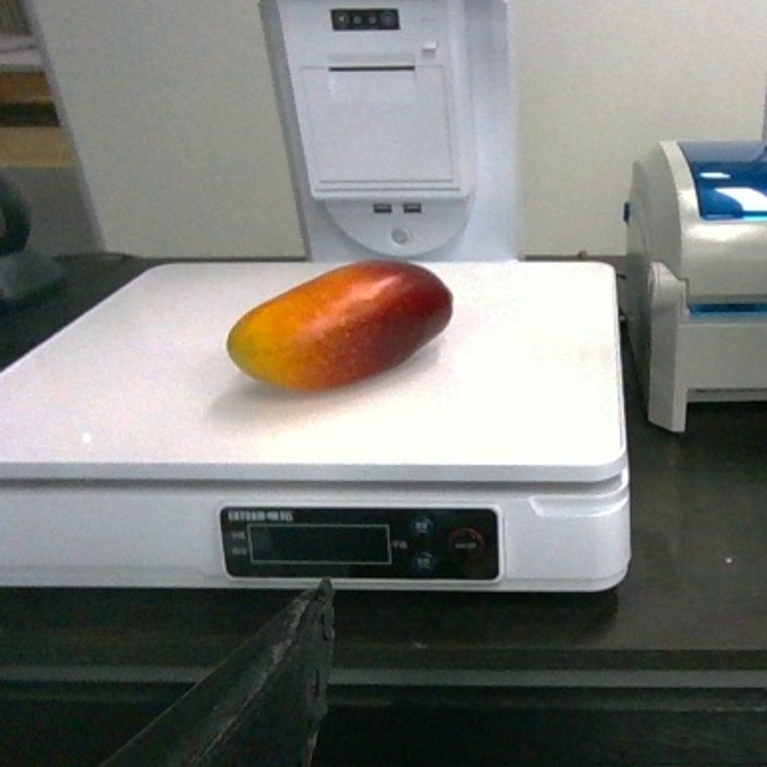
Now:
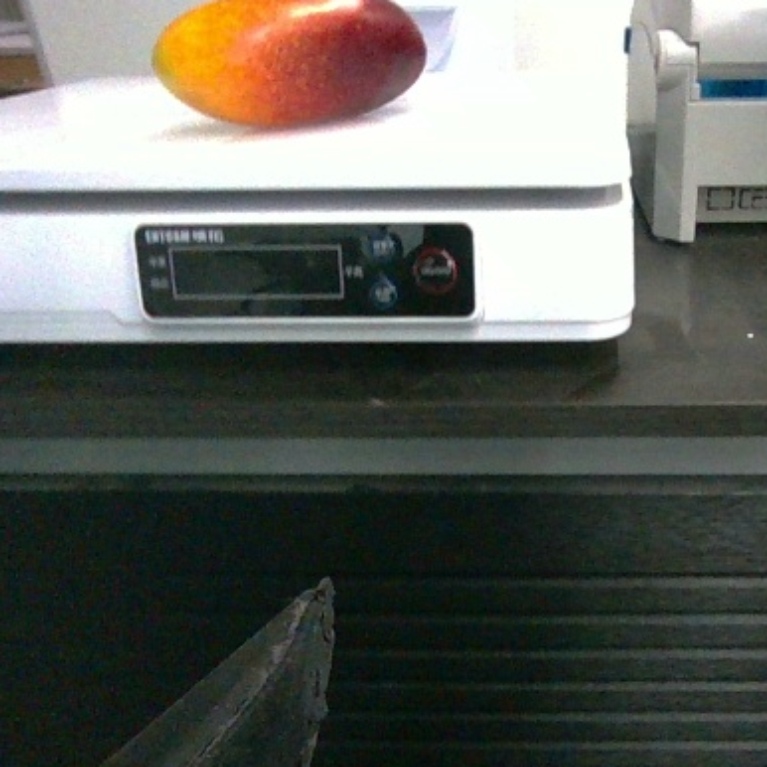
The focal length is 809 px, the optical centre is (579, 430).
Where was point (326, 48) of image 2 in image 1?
[372, 332]
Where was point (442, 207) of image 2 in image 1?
[472, 496]
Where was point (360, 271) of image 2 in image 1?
[405, 544]
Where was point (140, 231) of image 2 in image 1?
[224, 511]
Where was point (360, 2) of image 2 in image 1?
[396, 281]
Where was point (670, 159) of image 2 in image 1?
[664, 366]
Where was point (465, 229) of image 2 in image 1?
[492, 513]
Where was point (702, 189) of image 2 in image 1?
[691, 390]
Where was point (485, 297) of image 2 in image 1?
[507, 564]
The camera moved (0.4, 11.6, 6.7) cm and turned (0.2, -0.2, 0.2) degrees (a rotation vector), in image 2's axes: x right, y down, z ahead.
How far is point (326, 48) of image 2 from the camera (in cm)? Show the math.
Match in image 1: (372, 332)
Lens distortion: small
With the camera's turn undone = (372, 332) rotated by (-0.2, 0.2, -0.2) degrees = (375, 336)
Parallax in y = 336 − 48 = 288 px
Pixels from centre = 336 − 430 = -94 px
Depth = (focal length × move down − pixels from centre × move ahead) ÷ parallax = (809 × 11.6 − (-94) × 6.7) ÷ 288 = (9384.4 − (-629.8)) ÷ 288 = 10014.2 ÷ 288 = 34.8 cm
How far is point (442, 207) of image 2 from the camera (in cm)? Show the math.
Match in image 1: (472, 496)
Lens distortion: small
With the camera's turn undone = (472, 496) rotated by (-0.2, 0.2, -0.2) degrees = (475, 499)
Parallax in y = 499 − 207 = 292 px
Pixels from centre = 499 − 430 = 69 px
Depth = (focal length × move down − pixels from centre × move ahead) ÷ parallax = (809 × 11.6 − 69 × 6.7) ÷ 292 = (9384.4 − 462.3) ÷ 292 = 8922.1 ÷ 292 = 30.6 cm
